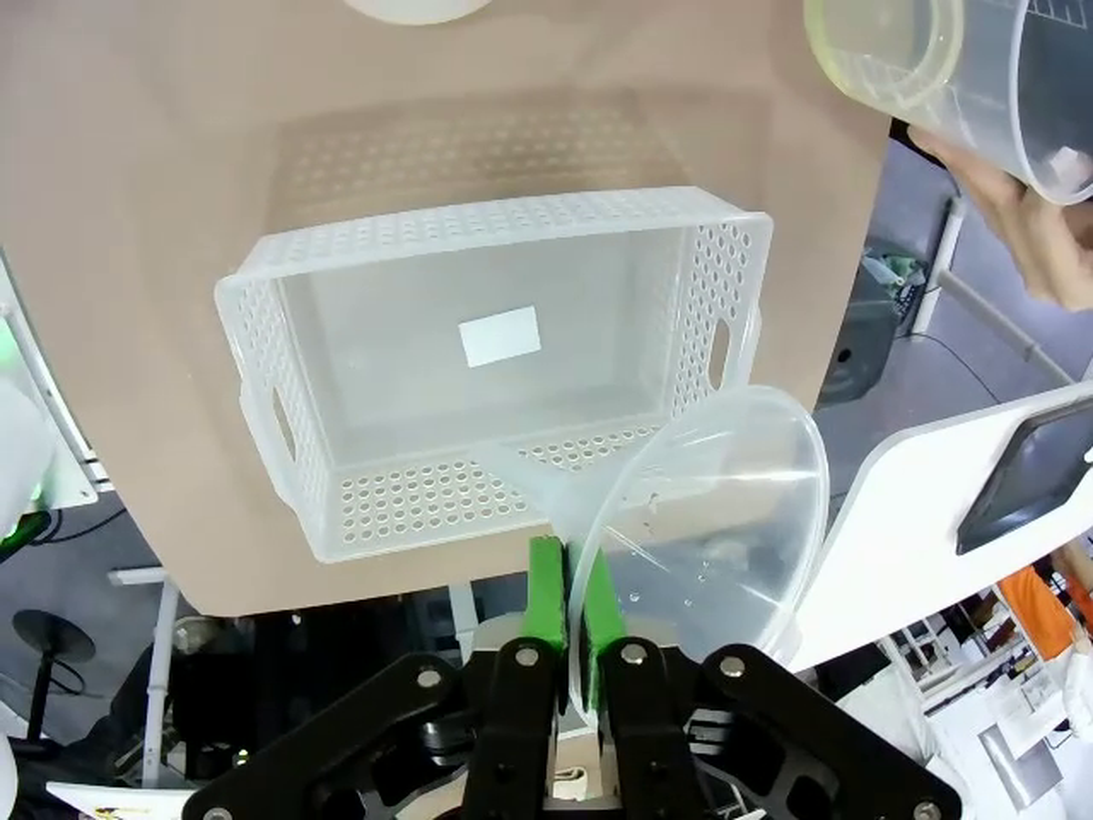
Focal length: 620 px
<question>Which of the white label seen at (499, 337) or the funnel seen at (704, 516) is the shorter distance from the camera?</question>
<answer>The funnel.</answer>
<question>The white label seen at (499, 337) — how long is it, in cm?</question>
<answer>Around 5.1 centimetres, longest side.</answer>
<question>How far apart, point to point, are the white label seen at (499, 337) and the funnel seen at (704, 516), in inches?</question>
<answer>Around 10.0 inches.</answer>
